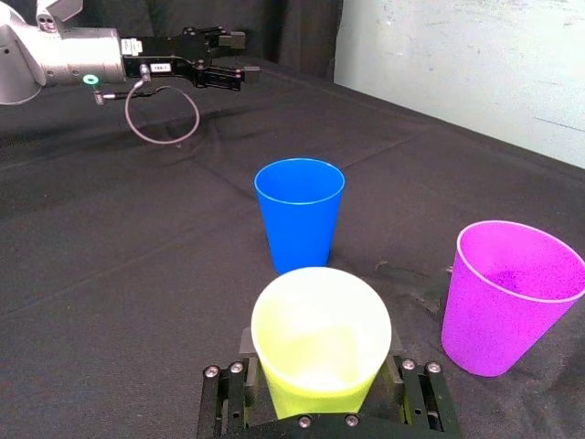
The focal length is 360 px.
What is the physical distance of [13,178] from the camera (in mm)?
426

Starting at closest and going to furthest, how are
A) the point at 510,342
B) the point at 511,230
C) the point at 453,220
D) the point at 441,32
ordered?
the point at 510,342
the point at 511,230
the point at 453,220
the point at 441,32

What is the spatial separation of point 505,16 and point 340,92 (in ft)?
1.11

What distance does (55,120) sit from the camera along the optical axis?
1.863ft

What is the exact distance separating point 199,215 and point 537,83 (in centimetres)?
66.5

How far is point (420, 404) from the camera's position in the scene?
140 mm

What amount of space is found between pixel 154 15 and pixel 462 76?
0.68 meters

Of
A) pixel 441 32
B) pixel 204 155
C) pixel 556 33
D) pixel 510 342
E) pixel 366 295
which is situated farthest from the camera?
pixel 441 32

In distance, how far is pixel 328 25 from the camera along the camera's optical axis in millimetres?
842

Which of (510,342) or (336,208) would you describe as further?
(336,208)

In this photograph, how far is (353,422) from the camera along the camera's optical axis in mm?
119

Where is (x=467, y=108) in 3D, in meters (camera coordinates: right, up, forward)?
(0.375, 0.256, 0.782)

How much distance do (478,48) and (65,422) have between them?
0.85 meters

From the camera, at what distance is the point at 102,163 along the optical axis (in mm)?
453

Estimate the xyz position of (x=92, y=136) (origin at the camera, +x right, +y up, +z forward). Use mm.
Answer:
(-293, 128, 516)

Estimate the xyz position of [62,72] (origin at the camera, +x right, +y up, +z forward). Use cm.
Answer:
(-24.1, 15.8, 36.8)

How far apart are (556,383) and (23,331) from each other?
14.07 inches

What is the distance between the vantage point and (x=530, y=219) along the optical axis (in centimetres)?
35.2

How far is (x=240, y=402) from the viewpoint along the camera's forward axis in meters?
0.14

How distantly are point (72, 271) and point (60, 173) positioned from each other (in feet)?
0.64

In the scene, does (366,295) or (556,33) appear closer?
(366,295)

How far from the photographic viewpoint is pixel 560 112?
64.3 centimetres

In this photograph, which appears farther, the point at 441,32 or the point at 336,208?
the point at 441,32
